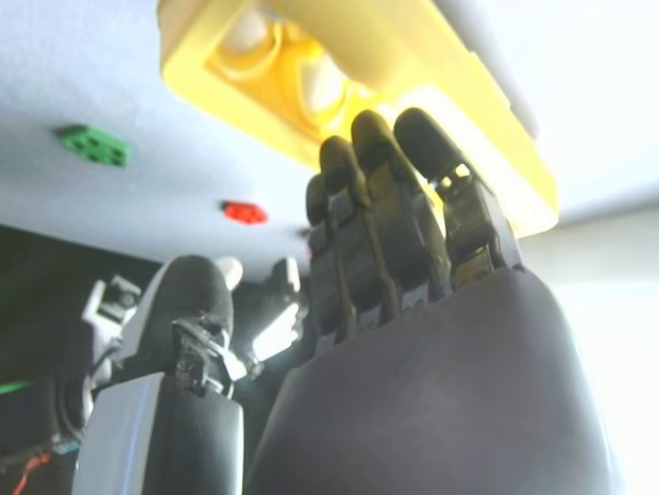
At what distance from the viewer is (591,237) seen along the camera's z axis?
14.98 inches

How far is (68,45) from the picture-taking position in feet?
0.661

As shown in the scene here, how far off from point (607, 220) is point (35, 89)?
0.521 meters

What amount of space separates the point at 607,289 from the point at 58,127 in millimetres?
528

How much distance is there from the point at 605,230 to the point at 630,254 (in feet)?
0.121

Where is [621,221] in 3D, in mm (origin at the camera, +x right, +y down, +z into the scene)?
(320, -28, 365)

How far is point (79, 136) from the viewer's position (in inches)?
10.69

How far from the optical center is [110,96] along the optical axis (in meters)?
0.237

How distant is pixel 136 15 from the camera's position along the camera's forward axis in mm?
184

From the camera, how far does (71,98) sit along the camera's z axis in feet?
0.789

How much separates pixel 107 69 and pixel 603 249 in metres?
0.473

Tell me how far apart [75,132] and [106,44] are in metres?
0.102

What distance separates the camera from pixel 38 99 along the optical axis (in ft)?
0.796

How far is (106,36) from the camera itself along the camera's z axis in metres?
0.195

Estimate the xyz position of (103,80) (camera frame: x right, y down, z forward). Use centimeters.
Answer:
(-13.7, -10.2, 22.5)

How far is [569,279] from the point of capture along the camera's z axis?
39.1 cm

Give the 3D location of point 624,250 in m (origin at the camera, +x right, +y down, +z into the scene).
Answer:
(0.318, 0.003, 0.356)

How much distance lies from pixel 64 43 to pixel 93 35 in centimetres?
2.0
